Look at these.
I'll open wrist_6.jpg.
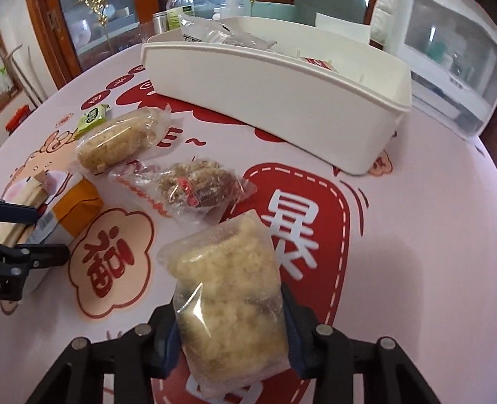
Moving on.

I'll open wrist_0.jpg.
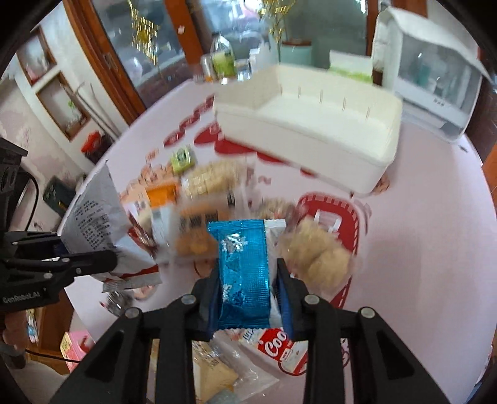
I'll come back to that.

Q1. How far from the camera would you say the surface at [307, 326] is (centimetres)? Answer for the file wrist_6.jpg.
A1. 8 cm

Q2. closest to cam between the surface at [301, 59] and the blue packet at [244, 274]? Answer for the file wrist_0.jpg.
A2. the blue packet at [244, 274]

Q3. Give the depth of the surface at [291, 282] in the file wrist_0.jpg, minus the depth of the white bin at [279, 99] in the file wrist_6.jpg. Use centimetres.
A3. -8 cm

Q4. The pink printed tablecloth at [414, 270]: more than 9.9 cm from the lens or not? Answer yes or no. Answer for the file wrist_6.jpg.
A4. yes

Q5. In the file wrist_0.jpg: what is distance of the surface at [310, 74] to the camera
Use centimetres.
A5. 33 cm

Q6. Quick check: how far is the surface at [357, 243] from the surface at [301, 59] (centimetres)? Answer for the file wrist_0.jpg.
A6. 49 cm

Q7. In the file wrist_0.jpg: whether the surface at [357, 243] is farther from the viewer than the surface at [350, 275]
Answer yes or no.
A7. yes

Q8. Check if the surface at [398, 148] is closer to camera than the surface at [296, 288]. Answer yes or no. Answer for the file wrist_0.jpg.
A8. no

